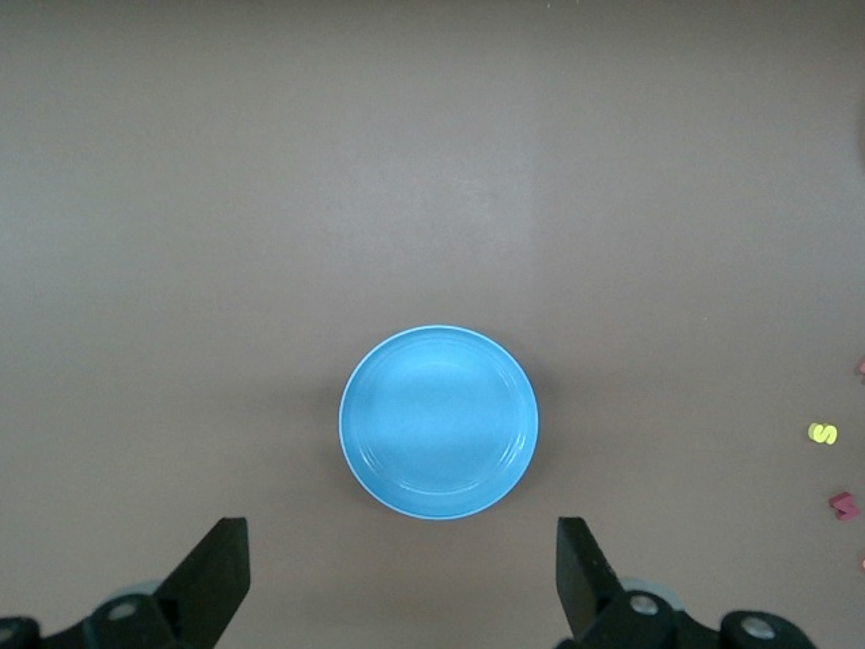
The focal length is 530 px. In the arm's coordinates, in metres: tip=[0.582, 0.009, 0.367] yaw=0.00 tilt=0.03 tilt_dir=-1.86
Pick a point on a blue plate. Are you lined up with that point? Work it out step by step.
Blue plate: pixel (439, 406)
Spot straight below the gripper: (430, 348)
Gap right in the picture ≈ 0.008 m
Gap up in the picture ≈ -0.060 m
Picture right, in the arm's axes = (cos(yaw), sin(yaw)) = (cos(0.00), sin(0.00)) = (1.000, 0.000)
Picture up, in the arm's axes = (-sin(yaw), cos(yaw)) = (0.000, 1.000)
Move = gap right · picture right + gap up · picture up = 0.008 · (1.000, 0.000) + (-0.060) · (0.000, 1.000) = (0.008, -0.060) m
Goal = tip + move = (0.582, 0.009) + (0.008, -0.060) = (0.590, -0.051) m
Length of the move = √(0.008² + (-0.060)²) = 0.061 m
Lined up (within 0.02 m)? 0.061 ≥ 0.02, so no
